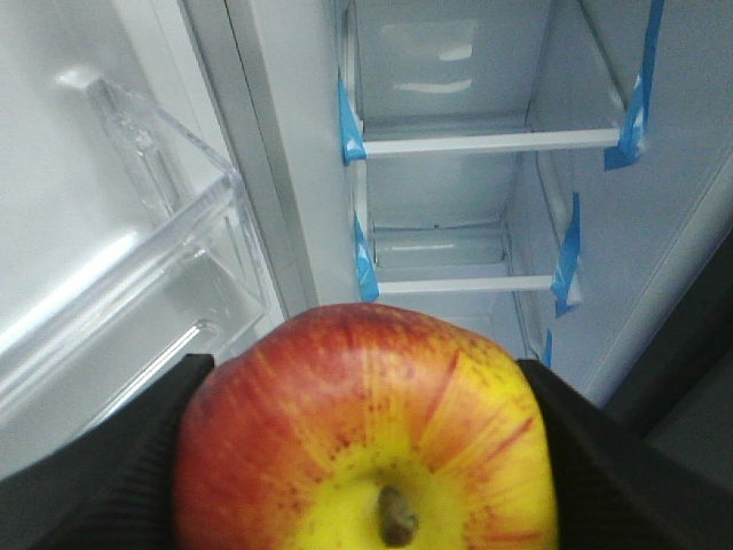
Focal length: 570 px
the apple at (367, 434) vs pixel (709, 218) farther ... pixel (709, 218)
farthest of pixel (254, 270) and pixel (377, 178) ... pixel (377, 178)
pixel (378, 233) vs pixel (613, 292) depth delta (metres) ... 0.519
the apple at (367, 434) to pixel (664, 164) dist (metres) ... 0.490
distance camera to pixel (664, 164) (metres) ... 0.489
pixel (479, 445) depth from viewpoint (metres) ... 0.084
